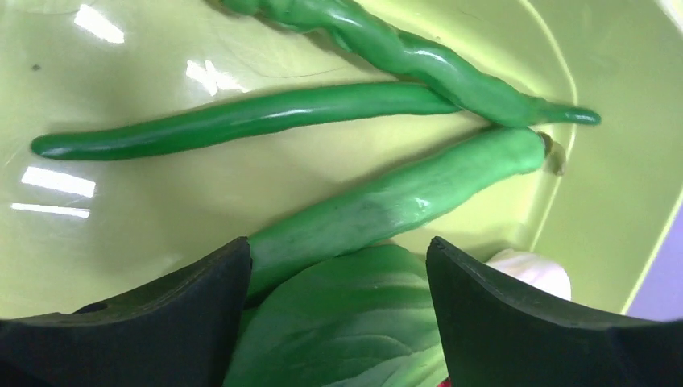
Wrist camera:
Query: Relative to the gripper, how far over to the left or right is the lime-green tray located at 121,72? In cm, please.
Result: Laterally, the lime-green tray located at 121,72 lies away from the gripper tips by 8 centimetres left.
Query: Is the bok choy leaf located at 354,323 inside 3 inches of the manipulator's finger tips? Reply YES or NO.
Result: YES
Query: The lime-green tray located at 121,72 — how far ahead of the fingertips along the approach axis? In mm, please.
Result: Along the tool axis, the lime-green tray located at 121,72 sits beyond the tool tip by 34 millimetres.
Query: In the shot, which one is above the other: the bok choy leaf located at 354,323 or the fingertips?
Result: In the shot, the fingertips are above the bok choy leaf located at 354,323.
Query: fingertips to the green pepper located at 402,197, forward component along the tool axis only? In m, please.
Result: Only counting the approach direction, the green pepper located at 402,197 is forward of the fingertip plane by 0.03 metres.
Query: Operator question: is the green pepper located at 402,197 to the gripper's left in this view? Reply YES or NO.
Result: NO
